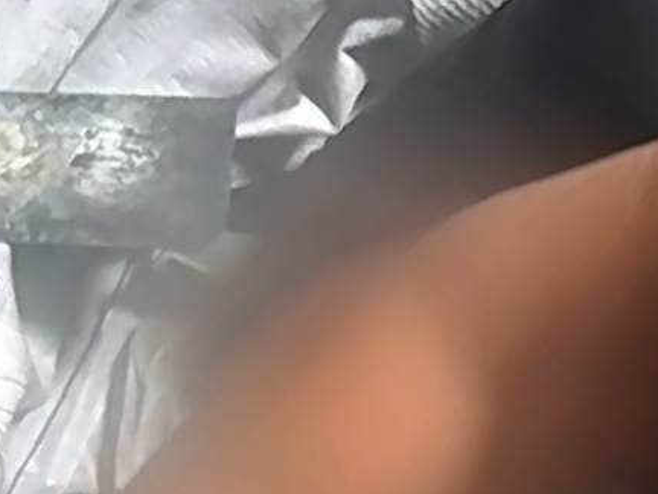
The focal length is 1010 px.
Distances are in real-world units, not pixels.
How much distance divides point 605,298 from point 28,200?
0.40 metres

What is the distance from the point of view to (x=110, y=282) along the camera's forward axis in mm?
725

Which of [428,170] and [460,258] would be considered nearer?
[460,258]

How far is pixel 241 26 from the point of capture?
0.58 m

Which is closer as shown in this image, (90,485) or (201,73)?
(201,73)

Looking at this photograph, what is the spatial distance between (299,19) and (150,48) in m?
0.09

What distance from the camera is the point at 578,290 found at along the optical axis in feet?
0.75

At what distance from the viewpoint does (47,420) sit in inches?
27.08

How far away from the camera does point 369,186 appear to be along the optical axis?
66.0 cm

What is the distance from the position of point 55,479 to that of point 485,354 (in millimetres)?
511

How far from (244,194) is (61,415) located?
205mm

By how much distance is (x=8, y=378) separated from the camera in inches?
20.06

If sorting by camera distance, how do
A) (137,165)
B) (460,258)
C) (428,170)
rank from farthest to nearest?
(428,170), (137,165), (460,258)

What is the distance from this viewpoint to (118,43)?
595mm

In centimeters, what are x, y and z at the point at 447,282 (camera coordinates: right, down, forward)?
(2.9, 0.9, 25.4)

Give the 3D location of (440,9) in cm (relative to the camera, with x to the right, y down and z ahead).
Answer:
(5.8, -12.5, 55.7)

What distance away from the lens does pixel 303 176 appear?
66.1 centimetres

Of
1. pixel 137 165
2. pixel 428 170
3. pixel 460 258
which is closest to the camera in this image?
pixel 460 258

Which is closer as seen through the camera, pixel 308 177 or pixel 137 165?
pixel 137 165

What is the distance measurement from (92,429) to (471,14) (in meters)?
0.37

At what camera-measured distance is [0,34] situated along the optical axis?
1.958ft

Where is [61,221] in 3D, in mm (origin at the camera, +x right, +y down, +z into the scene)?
(-145, -14, 536)

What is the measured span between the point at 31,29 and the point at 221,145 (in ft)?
0.46
